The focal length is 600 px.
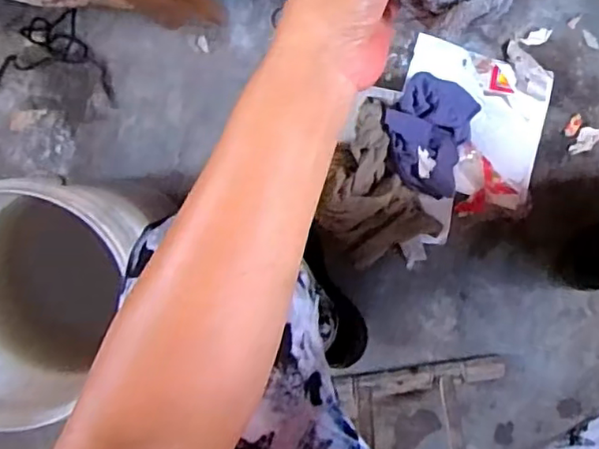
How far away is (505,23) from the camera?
2.641 ft

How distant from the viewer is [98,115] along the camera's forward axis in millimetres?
895

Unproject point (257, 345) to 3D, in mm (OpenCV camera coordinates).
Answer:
(-17, 63, 354)

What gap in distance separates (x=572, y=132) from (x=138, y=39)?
24.74 inches

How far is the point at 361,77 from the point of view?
32.2cm

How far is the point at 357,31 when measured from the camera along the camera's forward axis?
0.298 m

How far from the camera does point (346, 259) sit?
0.858 metres

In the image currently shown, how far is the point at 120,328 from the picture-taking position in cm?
35.5

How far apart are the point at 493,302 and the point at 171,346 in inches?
24.40

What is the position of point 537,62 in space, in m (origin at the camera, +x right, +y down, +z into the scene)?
(0.346, -0.234, 0.792)

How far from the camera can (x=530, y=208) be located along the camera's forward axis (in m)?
0.825

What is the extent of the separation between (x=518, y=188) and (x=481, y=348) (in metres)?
0.240

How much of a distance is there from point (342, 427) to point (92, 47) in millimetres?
638

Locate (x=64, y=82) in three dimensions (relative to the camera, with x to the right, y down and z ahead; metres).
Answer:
(-0.311, -0.205, 0.899)

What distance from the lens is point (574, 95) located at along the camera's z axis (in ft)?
2.634

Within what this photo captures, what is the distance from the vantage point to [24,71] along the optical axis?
2.991ft

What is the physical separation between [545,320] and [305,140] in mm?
663
